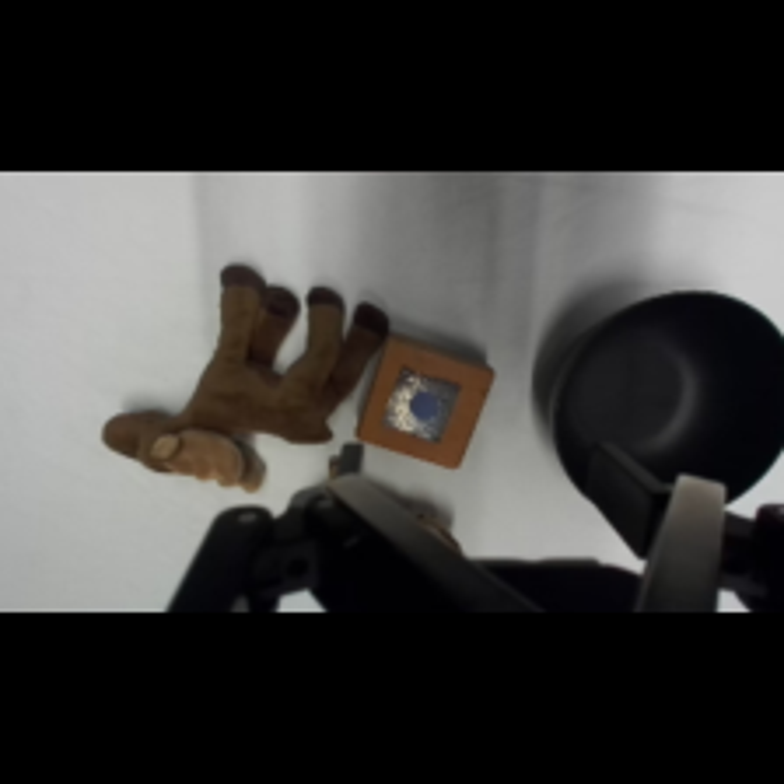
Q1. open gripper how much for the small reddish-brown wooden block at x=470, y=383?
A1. Around 8.9 centimeters, I'd say.

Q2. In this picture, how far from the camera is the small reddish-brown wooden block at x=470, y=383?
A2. The depth is 33.9 centimeters.

